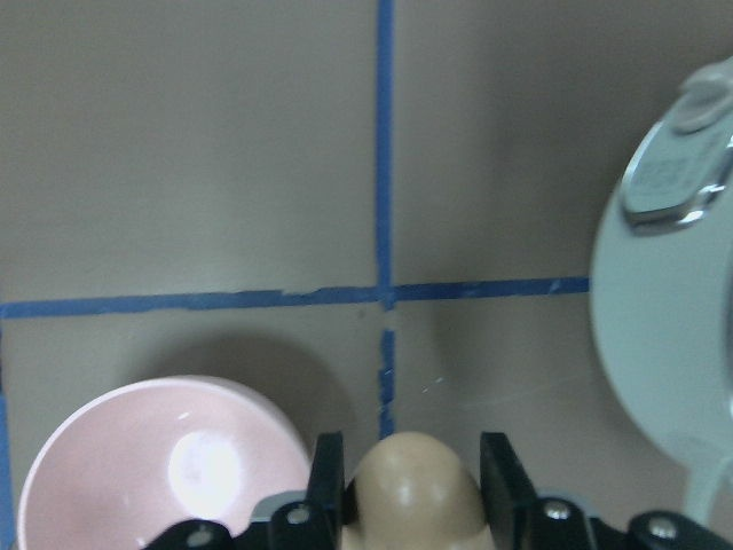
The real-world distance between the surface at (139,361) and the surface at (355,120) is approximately 19.7 cm.
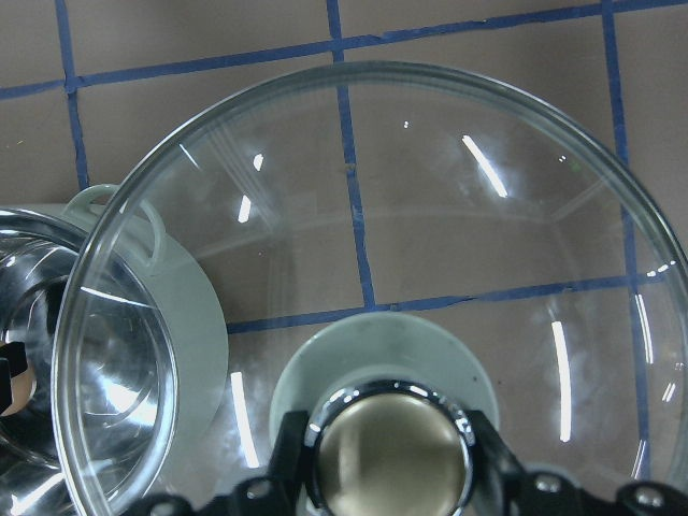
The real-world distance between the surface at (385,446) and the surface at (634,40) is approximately 45.3 cm.
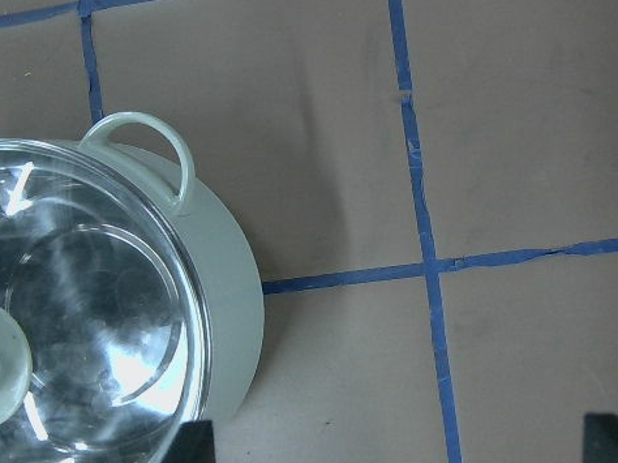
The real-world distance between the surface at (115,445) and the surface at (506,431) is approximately 27.9 cm.
